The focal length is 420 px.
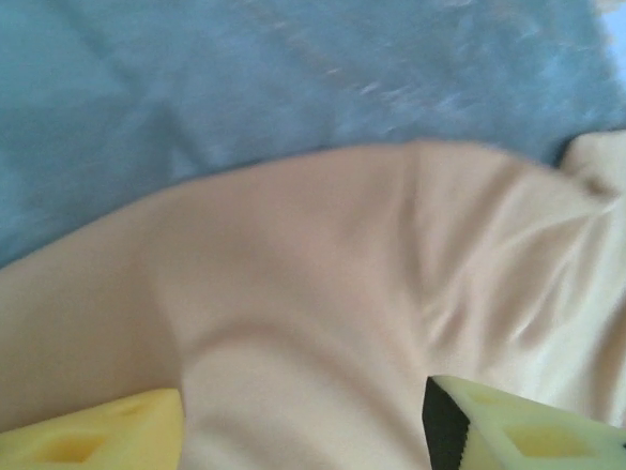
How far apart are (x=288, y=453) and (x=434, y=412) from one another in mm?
47

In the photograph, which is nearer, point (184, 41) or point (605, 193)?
point (184, 41)

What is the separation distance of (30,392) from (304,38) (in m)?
0.092

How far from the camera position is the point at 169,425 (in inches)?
3.25

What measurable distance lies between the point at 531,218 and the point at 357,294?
0.217ft

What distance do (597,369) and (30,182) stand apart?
0.664 feet

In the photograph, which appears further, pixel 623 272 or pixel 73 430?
pixel 623 272

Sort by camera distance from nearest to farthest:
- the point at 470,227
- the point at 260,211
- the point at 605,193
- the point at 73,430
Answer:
the point at 73,430 → the point at 260,211 → the point at 470,227 → the point at 605,193

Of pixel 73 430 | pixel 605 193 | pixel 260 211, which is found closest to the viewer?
pixel 73 430

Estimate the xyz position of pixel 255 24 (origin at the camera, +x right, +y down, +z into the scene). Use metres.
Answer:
(-0.012, -0.043, 0.087)

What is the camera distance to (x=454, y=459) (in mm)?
73

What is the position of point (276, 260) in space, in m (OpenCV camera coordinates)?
(-0.009, 0.006, 0.098)

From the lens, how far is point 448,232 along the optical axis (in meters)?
0.121

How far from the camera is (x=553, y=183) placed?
0.451 ft

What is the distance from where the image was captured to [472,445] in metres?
0.067

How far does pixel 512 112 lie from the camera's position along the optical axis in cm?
12.4

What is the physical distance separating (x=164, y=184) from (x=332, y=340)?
5.7 centimetres

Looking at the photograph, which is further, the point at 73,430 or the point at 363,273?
the point at 363,273

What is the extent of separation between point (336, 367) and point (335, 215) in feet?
0.134

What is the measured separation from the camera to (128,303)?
0.278ft

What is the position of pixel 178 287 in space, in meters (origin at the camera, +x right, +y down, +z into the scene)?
(-0.029, 0.011, 0.089)

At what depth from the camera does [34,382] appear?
0.079 m

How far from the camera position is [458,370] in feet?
0.439
